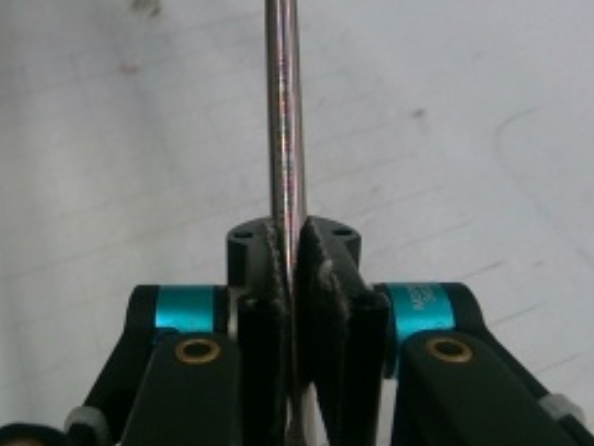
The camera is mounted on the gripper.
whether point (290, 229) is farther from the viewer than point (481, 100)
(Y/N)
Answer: N
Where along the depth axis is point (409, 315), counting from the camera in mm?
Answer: Around 84 mm
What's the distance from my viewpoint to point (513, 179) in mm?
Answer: Around 232 mm
